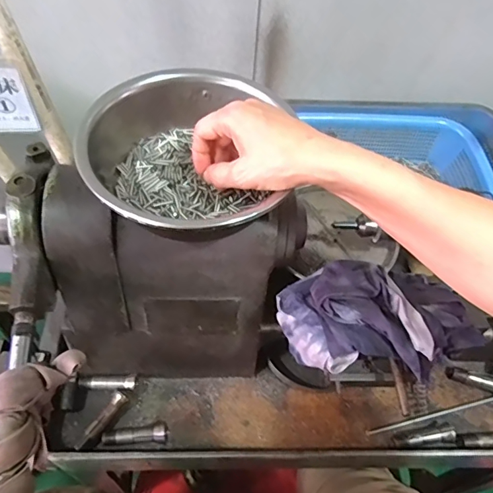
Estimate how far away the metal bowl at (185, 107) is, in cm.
38.0
